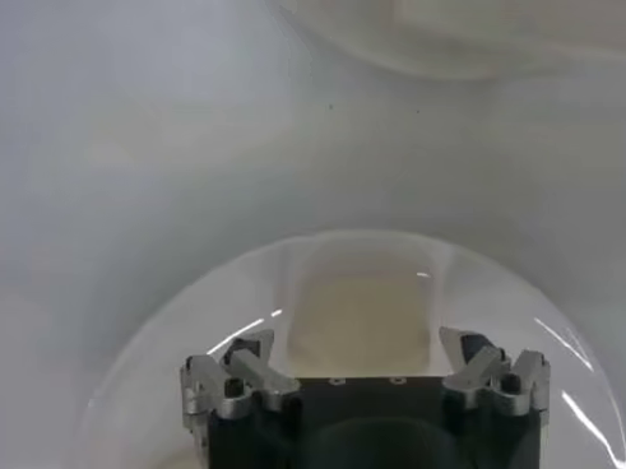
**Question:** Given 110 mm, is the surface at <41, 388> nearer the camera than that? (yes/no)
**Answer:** No.

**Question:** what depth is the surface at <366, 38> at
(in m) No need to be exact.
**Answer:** 0.25

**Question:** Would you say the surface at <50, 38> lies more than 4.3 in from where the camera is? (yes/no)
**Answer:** Yes.

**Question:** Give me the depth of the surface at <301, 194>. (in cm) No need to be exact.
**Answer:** 24

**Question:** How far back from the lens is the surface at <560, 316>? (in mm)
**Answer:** 233

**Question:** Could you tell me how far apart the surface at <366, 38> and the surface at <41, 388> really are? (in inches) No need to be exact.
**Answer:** 11

